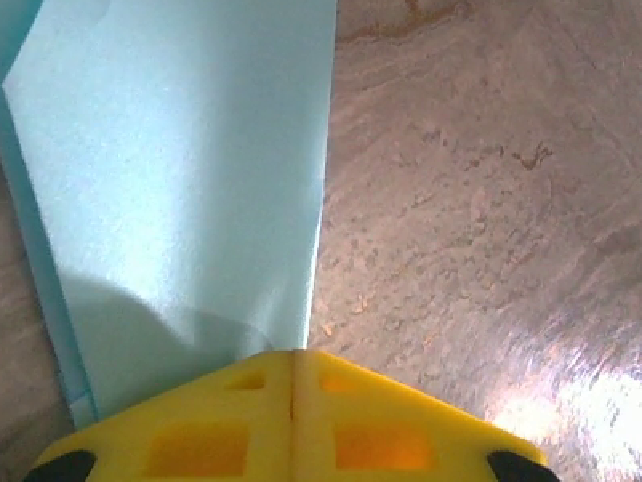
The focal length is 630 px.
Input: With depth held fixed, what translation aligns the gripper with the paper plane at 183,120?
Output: Left: 1 cm / up: 4 cm.
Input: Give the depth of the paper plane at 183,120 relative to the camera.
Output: Around 8 cm.
